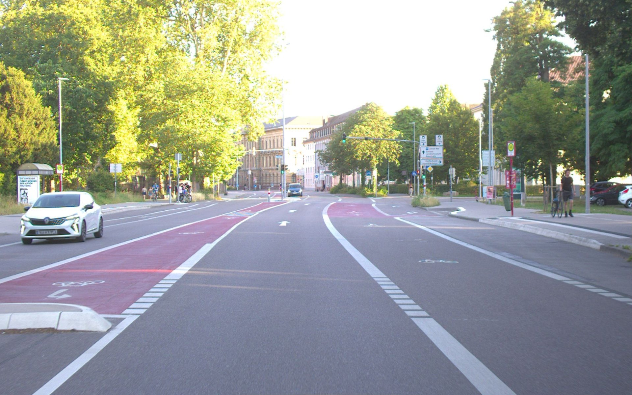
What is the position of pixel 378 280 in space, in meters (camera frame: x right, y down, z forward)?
(1.04, 1.39, 18.17)

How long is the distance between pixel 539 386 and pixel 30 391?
152 inches

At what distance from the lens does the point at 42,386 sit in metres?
8.60

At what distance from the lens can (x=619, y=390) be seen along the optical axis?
28.2ft

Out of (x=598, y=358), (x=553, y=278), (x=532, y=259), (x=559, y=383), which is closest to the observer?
(x=559, y=383)

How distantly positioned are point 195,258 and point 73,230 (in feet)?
30.6

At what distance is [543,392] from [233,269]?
12.3m

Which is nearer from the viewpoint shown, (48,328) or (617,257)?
(48,328)

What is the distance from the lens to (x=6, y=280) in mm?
18611

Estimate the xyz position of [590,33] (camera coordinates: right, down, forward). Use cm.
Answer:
(649, -374, 2651)

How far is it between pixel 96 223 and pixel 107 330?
68.7 ft

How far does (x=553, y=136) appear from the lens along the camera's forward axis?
53.6 meters

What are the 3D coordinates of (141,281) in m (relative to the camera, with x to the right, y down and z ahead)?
(-2.71, 1.38, 17.67)

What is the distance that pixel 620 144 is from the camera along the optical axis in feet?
235

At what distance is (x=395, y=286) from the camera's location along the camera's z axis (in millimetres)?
17081

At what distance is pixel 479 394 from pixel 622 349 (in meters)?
3.08

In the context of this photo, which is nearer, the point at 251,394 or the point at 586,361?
the point at 251,394

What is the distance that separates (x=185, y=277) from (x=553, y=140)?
37.8 metres

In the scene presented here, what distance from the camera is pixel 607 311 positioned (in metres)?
14.1

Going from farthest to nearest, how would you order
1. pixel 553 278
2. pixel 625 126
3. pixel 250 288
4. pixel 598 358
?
pixel 625 126 > pixel 553 278 > pixel 250 288 > pixel 598 358

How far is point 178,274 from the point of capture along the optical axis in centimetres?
1902

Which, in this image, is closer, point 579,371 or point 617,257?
point 579,371

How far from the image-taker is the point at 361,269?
67.5ft
